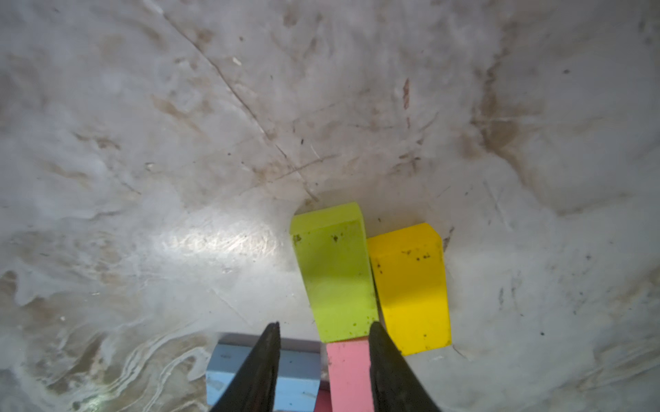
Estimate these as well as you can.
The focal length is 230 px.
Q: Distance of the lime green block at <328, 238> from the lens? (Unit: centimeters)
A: About 9.1 cm
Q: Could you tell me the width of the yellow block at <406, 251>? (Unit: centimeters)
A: About 2.9 cm
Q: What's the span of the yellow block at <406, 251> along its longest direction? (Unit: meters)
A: About 0.058 m
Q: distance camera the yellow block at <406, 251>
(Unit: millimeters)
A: About 95 mm
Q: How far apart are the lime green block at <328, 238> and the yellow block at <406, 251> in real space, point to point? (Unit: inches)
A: About 1.3 in
